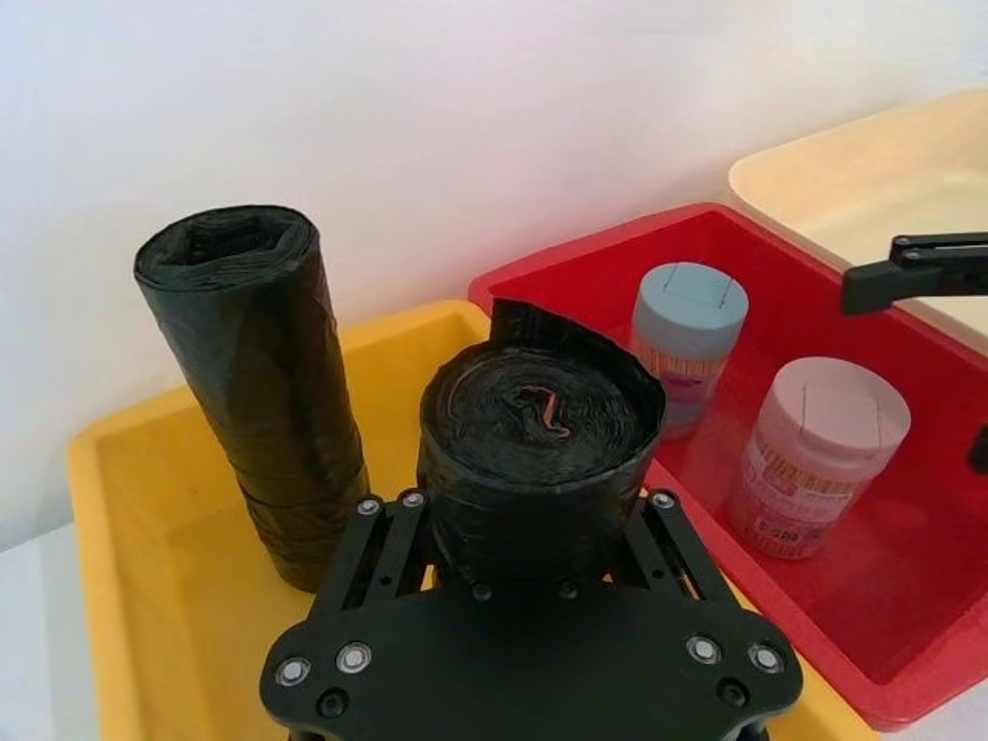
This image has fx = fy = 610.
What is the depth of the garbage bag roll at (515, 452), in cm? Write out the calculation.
Physical span ≈ 4.5 cm
Endpoints: (420, 420), (636, 495)
Apparent span = sqrt((636 - 420)^2 + (495 - 420)^2) = 229 px
Depth = focal length * physical span / apparent span = 610 * 4.5 / 229 = 12.0 cm
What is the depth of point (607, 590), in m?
0.119
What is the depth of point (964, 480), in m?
0.286
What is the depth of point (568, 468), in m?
0.113
